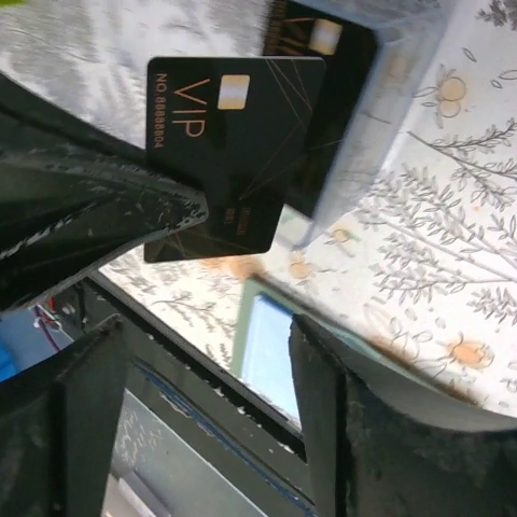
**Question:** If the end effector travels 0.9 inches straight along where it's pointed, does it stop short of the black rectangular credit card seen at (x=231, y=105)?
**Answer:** Yes.

